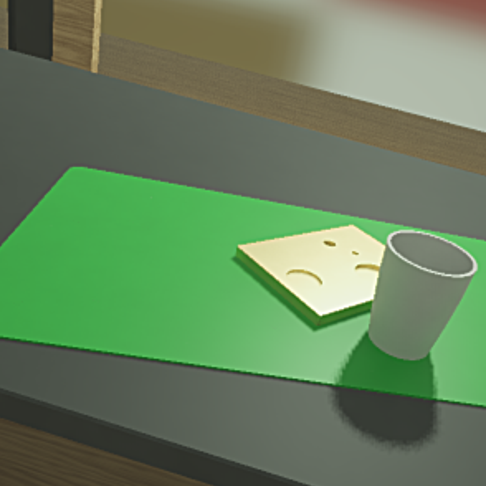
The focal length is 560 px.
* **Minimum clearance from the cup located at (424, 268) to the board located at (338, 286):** 0.017 meters
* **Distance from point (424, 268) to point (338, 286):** 0.132 meters
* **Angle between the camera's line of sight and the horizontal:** 27 deg
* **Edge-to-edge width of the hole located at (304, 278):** 0.038 meters
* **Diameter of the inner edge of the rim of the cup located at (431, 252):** 0.075 meters
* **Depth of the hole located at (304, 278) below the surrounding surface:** 0.004 meters
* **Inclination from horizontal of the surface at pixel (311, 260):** 0 deg
